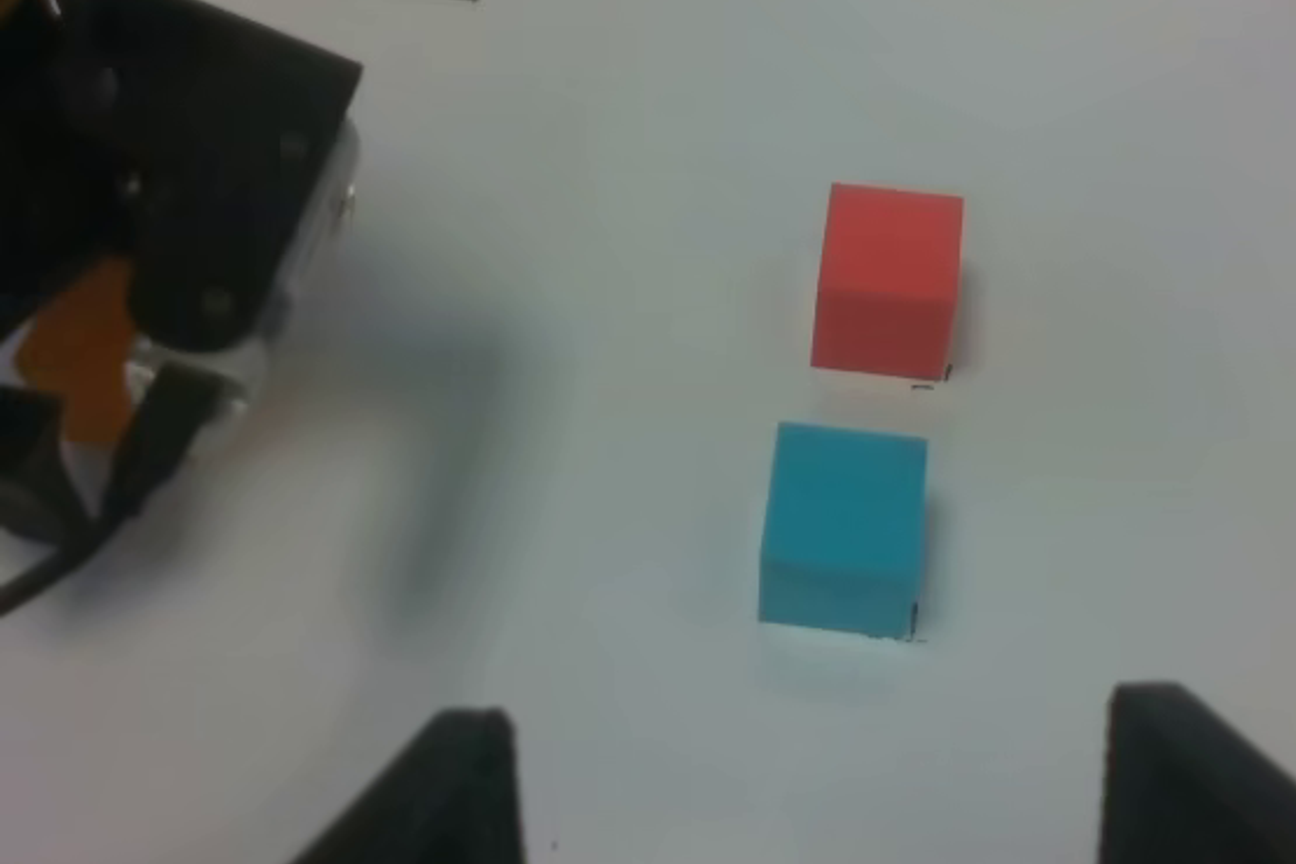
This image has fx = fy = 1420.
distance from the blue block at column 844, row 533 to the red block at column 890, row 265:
0.089 m.
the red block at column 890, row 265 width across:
0.040 m.
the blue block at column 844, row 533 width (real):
0.040 m.
